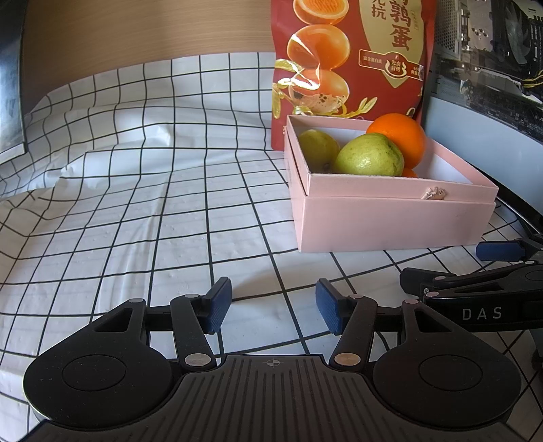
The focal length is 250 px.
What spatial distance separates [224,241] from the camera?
21.2cm

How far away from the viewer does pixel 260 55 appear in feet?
1.143

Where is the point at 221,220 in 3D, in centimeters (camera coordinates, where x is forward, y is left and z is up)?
(23.7, 4.8, 0.4)

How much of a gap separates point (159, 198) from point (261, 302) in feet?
0.599

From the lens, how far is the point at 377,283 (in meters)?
0.173

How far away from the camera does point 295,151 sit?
8.73 inches

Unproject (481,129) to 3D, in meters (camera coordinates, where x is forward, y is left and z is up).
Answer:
(0.261, -0.308, 0.139)

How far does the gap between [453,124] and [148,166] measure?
0.473m

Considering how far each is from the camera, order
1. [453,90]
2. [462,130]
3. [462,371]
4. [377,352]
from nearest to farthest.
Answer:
1. [462,371]
2. [377,352]
3. [462,130]
4. [453,90]

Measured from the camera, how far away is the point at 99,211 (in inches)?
9.84

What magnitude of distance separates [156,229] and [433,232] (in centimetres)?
25.3

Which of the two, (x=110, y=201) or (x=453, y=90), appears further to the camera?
(x=453, y=90)

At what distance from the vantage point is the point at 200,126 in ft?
1.112

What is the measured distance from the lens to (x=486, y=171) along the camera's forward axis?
0.266m

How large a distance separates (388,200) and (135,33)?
0.429 metres

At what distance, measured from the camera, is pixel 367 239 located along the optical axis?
0.639 ft

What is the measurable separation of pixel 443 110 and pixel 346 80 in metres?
0.189

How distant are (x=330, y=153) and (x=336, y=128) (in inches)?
3.24

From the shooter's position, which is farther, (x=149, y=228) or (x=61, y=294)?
(x=149, y=228)

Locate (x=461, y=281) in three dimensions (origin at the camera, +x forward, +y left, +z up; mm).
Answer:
(107, -102, -31)

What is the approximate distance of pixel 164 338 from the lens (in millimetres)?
130

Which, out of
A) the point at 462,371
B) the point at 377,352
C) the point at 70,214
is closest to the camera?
the point at 462,371
